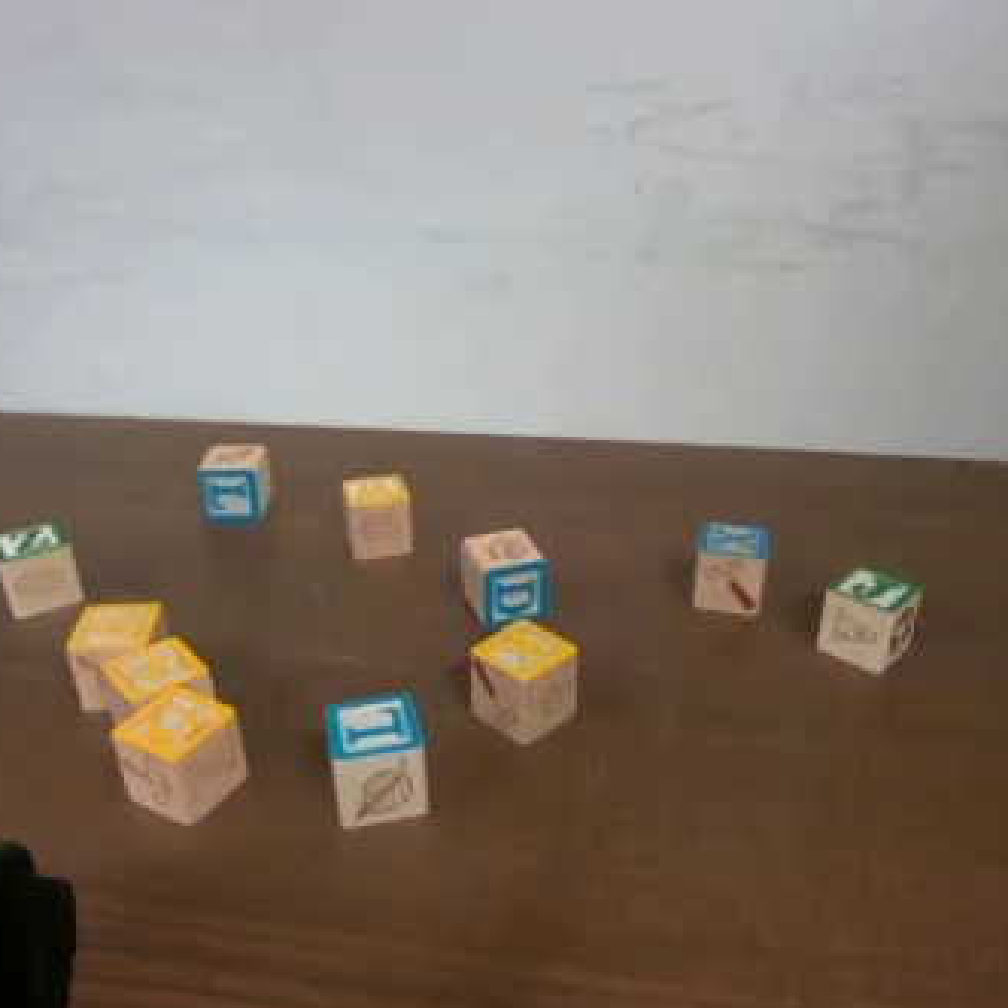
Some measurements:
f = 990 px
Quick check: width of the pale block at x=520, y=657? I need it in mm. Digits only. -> 39
